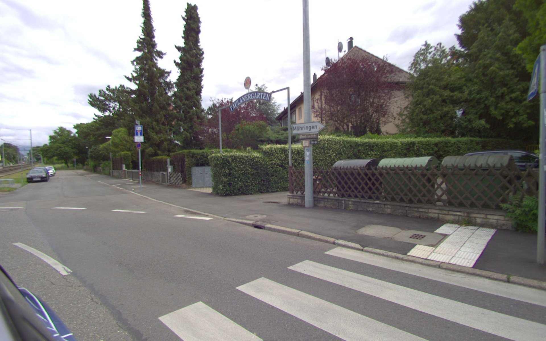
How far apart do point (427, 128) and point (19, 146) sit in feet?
273

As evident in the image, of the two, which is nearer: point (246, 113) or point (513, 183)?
point (513, 183)

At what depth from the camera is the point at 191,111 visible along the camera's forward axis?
24.0 m

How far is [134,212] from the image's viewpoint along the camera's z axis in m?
9.92

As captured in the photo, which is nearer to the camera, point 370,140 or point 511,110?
point 370,140

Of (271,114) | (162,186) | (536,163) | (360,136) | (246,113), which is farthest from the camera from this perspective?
(271,114)

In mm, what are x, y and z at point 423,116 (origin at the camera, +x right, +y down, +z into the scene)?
(8872, -2948, 16323)

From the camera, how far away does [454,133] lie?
19.1 m

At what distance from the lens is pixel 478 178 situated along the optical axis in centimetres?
618

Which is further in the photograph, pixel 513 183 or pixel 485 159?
pixel 485 159

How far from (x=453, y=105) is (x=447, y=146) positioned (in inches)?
100

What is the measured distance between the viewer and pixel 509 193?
551cm

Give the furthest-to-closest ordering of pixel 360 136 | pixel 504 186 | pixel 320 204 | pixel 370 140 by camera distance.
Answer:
pixel 360 136, pixel 370 140, pixel 320 204, pixel 504 186

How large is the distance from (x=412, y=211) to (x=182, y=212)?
706 centimetres

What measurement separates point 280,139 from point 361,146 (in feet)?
17.9

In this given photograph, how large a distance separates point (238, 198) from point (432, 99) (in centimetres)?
1286

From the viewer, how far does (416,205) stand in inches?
263

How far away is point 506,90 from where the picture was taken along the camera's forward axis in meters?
15.8

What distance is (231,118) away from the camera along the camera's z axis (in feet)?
69.2

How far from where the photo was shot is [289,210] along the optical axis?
8.50m

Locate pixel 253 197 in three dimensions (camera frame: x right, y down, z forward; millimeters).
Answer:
(-671, 1186, 12358)

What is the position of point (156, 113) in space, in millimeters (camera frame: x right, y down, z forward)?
(-9198, -4449, 23301)

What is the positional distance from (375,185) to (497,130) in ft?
49.7
